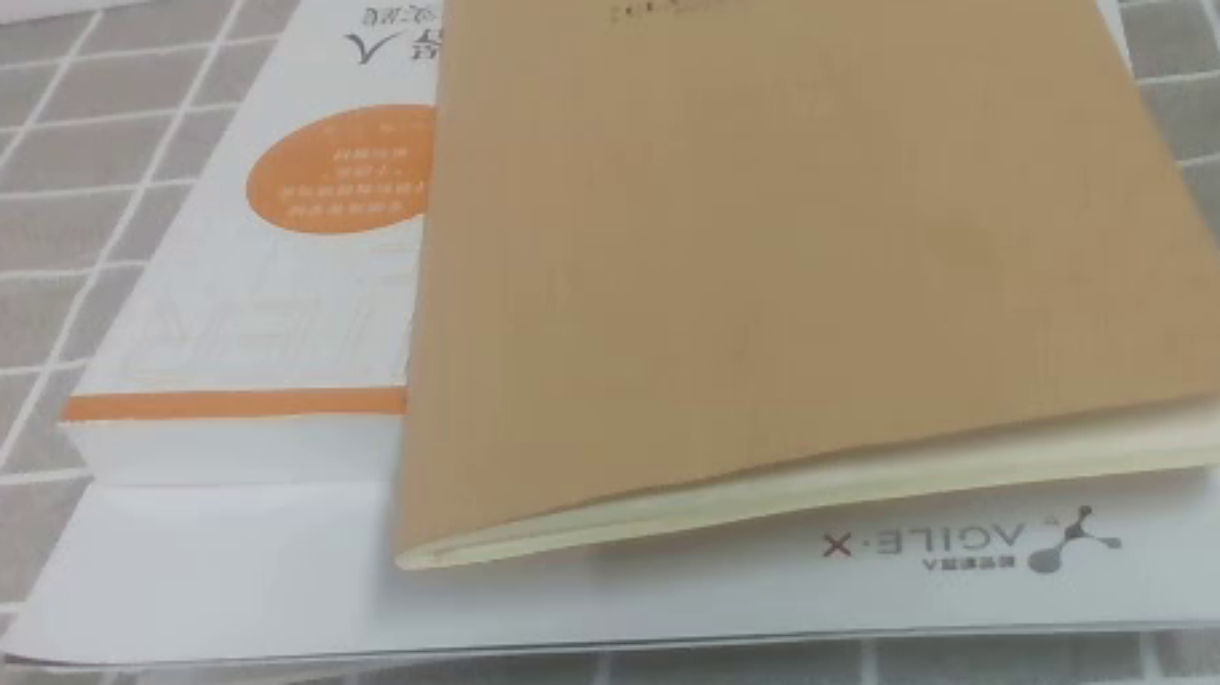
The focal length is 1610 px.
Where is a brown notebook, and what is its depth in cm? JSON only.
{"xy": [803, 175], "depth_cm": 30.3}
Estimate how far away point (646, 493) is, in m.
0.254
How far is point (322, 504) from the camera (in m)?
0.294
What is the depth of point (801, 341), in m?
0.270
